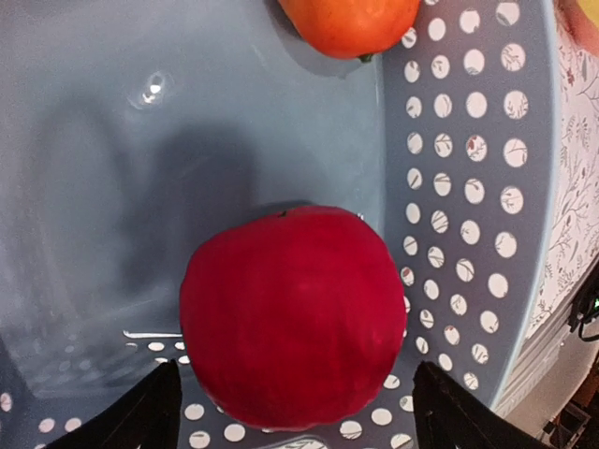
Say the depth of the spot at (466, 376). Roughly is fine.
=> 106 millimetres.
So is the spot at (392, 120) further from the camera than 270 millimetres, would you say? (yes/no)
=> No.
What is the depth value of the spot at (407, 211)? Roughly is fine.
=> 132 millimetres.
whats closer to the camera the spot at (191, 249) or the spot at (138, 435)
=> The spot at (138, 435).
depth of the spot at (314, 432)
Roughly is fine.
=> 107 millimetres.
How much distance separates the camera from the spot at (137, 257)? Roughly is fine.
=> 116 millimetres.
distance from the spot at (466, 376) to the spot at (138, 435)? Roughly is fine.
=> 118 millimetres.
